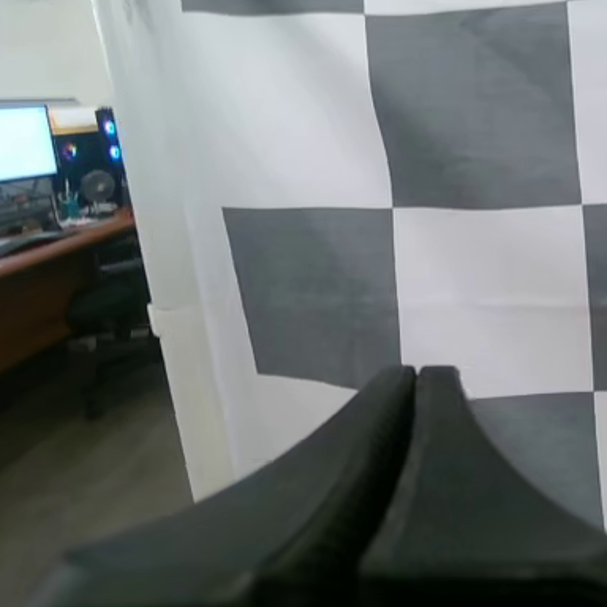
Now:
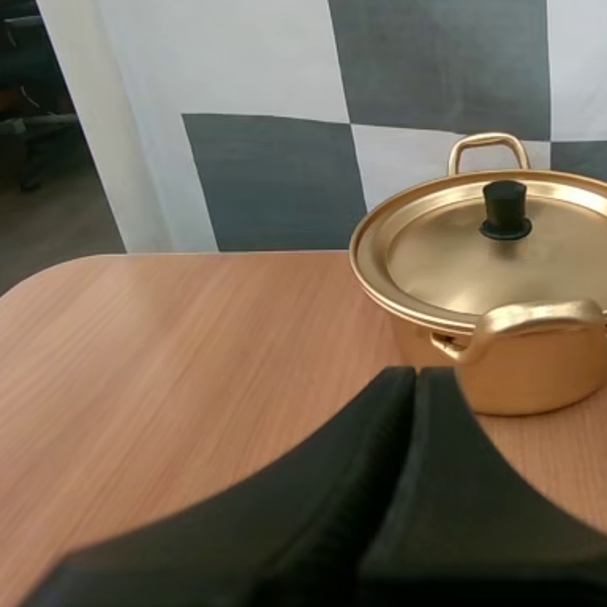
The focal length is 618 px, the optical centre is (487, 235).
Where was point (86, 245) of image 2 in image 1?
[142, 483]
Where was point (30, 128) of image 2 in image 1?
[102, 349]
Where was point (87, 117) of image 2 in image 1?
hidden
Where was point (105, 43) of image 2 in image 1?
[231, 470]
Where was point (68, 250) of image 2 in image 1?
[126, 489]
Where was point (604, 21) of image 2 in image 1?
out of view
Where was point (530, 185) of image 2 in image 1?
out of view
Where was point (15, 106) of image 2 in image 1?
[91, 329]
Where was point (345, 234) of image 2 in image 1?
out of view
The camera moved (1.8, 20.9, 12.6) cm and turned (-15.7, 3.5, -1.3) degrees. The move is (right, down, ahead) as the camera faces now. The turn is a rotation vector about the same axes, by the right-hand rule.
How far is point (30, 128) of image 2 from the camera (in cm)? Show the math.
Match in image 1: (102, 349)
Lens distortion: too large to triangulate
Depth by eye ≈ 309.9 cm
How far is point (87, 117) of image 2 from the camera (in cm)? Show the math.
Match in image 1: hidden, so can't triangulate
Depth by eye ≈ 49.6 cm
